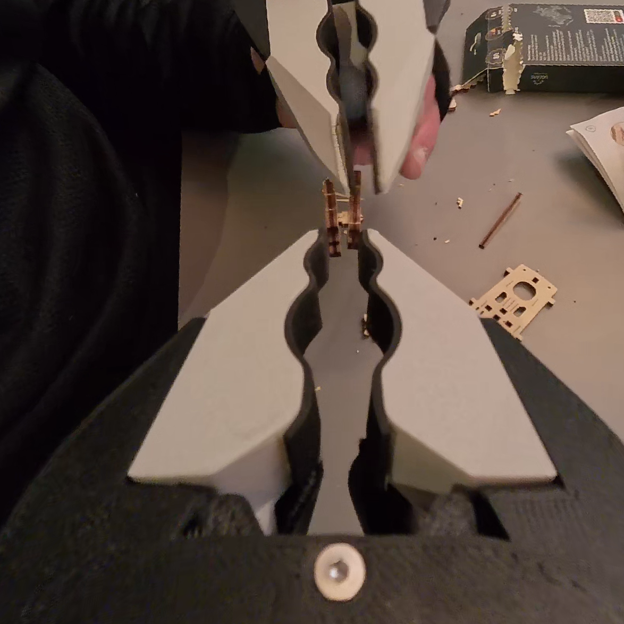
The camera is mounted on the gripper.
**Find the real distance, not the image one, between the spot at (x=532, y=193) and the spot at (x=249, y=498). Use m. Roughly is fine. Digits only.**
0.30

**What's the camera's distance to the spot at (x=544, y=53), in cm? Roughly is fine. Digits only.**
32

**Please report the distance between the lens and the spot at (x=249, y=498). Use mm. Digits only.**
73

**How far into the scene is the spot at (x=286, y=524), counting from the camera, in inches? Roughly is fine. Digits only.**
8

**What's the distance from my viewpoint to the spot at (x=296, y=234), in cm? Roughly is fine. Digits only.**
30

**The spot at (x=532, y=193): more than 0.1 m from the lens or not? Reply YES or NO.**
YES

